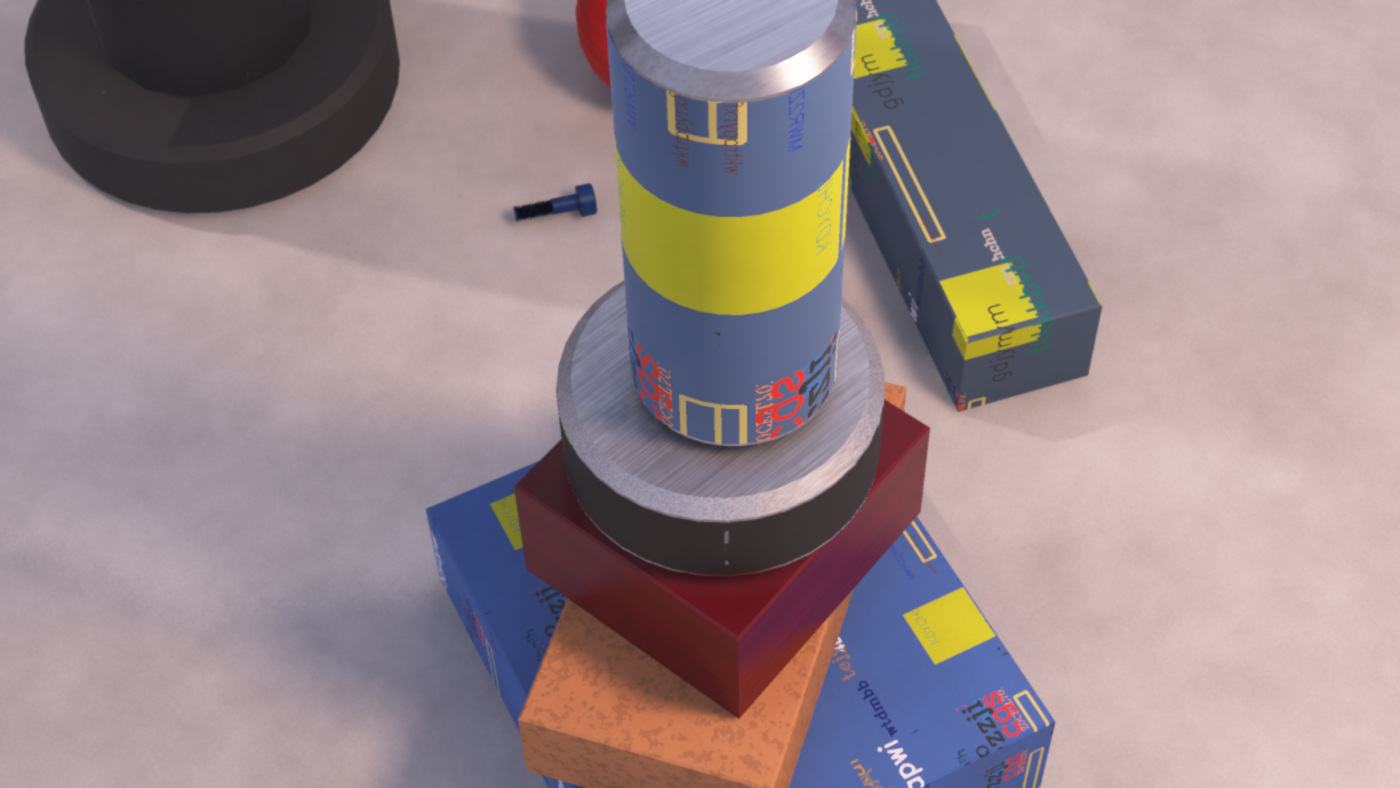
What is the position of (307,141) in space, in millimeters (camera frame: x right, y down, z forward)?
(-139, -89, 813)

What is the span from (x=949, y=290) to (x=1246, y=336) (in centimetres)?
11.3

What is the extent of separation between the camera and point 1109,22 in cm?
87.6

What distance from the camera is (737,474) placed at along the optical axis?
573mm

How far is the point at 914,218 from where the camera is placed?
0.769m

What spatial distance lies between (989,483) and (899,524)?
0.115 m

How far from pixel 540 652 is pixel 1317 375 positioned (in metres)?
0.289

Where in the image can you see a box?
(961, 214)

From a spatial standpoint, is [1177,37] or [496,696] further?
[1177,37]

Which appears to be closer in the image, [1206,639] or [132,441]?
[1206,639]

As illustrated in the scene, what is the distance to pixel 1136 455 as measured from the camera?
0.761m

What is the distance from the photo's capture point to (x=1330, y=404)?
77.1 cm

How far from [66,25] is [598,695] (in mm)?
362

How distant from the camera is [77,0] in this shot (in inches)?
33.18

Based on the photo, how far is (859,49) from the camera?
2.674 ft

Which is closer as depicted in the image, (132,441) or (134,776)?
(134,776)

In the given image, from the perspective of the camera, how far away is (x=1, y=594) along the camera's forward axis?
2.417ft

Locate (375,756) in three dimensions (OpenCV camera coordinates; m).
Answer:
(-0.099, 0.111, 0.701)
